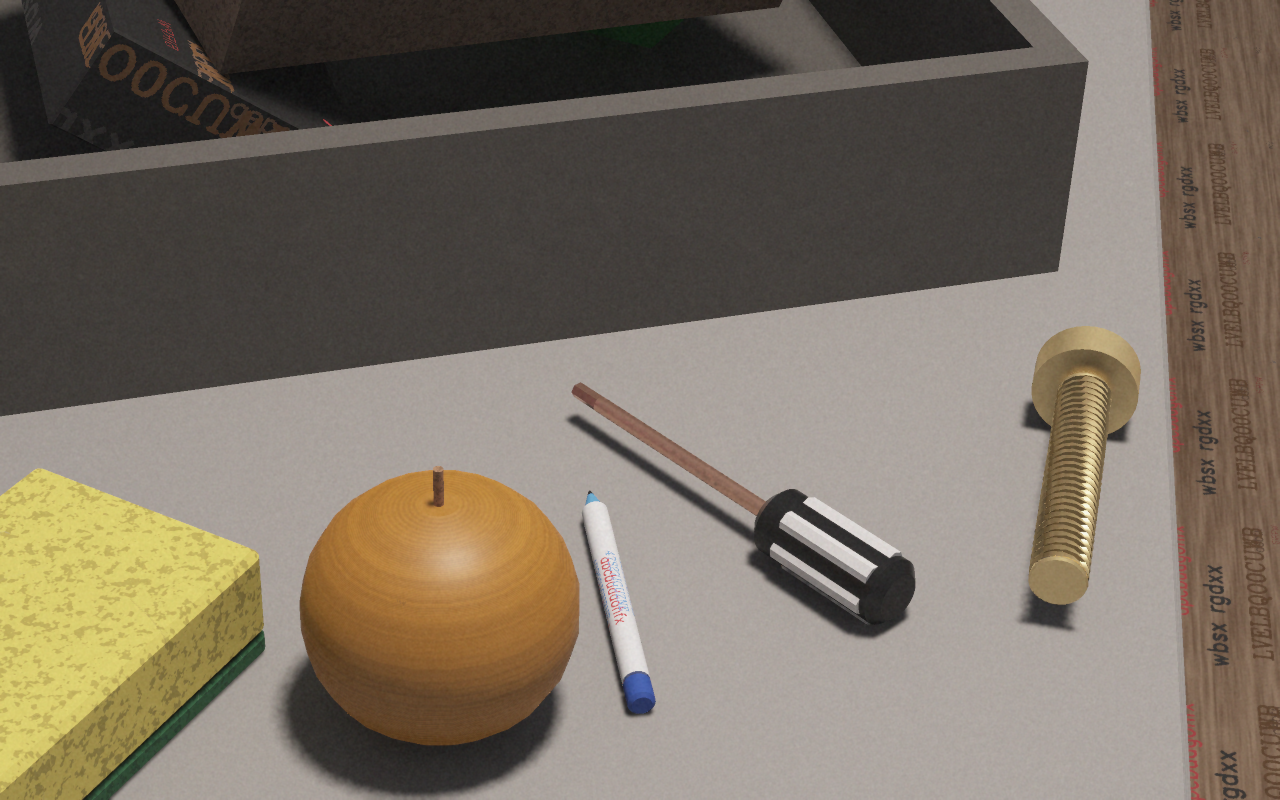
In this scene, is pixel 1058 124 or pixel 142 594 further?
pixel 1058 124

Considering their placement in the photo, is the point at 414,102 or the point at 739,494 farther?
the point at 414,102

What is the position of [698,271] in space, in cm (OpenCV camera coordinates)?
(1.8, -3.9, 76.7)

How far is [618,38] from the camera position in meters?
0.928

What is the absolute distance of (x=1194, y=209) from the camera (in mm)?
2483

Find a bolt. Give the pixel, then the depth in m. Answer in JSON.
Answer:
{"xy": [1080, 420], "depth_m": 0.700}

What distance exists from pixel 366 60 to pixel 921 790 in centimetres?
40.7

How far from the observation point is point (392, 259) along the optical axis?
2.405ft

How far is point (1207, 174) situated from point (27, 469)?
199.9 centimetres

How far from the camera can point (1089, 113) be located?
898 millimetres

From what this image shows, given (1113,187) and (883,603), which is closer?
(883,603)

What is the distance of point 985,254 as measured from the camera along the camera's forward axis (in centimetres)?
79.6

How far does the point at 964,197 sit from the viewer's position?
78.1 cm

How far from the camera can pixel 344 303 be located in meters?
0.737

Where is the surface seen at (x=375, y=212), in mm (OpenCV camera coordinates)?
(-76, -54, 723)

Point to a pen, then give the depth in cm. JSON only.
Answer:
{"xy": [618, 607], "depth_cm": 65.0}

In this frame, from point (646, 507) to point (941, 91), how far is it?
16.2 centimetres

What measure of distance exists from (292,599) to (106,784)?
85 mm

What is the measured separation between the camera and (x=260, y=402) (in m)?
0.734
